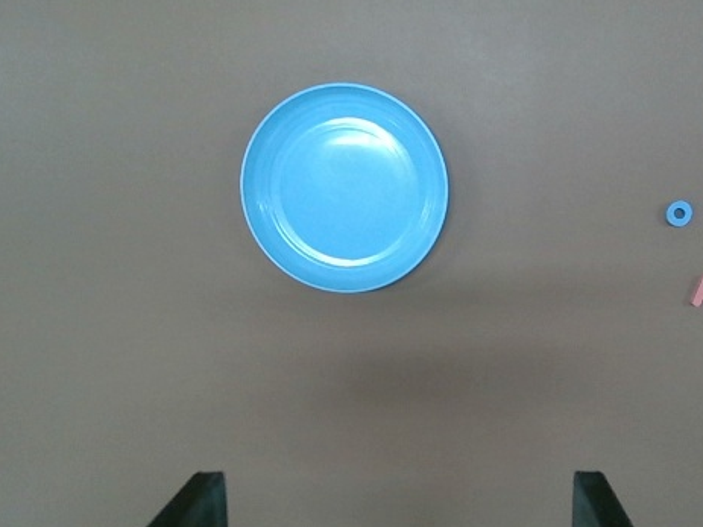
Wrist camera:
How far left or right should I steer the arm to line up with the blue plate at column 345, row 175? No need to be exact.
Left 8 centimetres

From where this photo was taken, how far away is the blue plate? No need to be exact.
57 centimetres

Based on the wrist camera, what up or down move of the end effector aligns it with the blue plate? No need to be exact.
Up 11 centimetres

